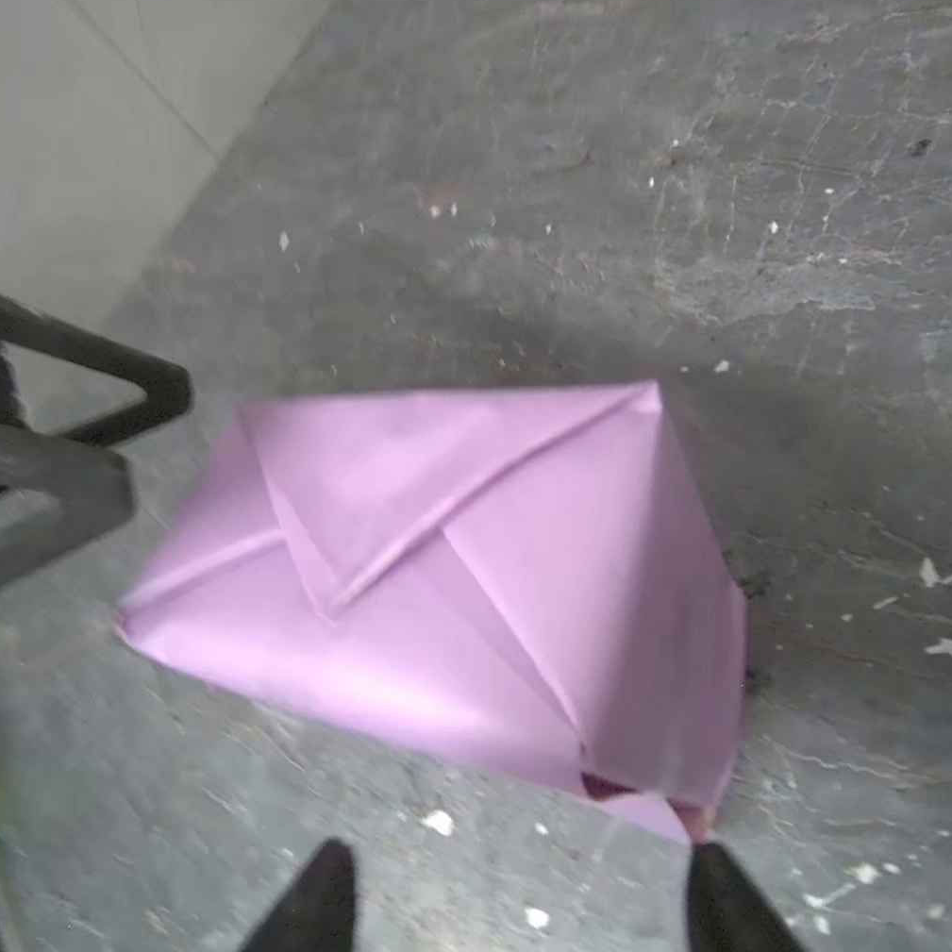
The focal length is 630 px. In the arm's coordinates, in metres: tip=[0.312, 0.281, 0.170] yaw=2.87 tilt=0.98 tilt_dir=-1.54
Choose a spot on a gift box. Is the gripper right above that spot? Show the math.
Gift box: at (442, 571)
Where the gripper would land: (695, 844)
Offset right in the picture: about -0.025 m
Offset up in the picture: about 0.051 m
Picture right, in the arm's axes = (cos(yaw), sin(yaw)) = (cos(2.87), sin(2.87)) = (-0.963, 0.268)
Picture up, in the arm's axes = (-sin(yaw), cos(yaw)) = (-0.268, -0.963)
Move = offset right * picture right + offset up * picture up = -0.025 * (-0.963, 0.268) + 0.051 * (-0.268, -0.963) = (0.010, -0.056) m
Target = tip + move = (0.312, 0.281) + (0.010, -0.056) = (0.322, 0.225) m
Distance to move = sqrt(0.010^2 + (-0.056)^2) = 0.057 m
Lined up (within 0.02 m)? 0.057 >= 0.02, so no
